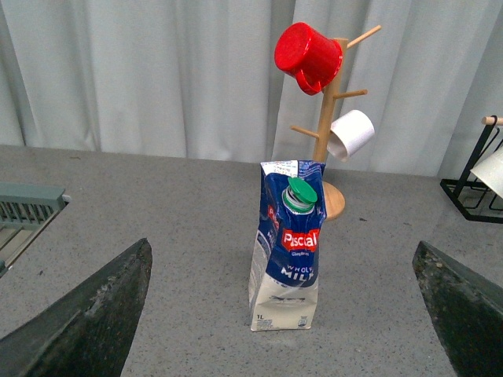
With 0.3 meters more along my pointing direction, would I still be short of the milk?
no

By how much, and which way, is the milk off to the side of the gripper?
right by 0.022 meters

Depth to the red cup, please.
0.402 meters

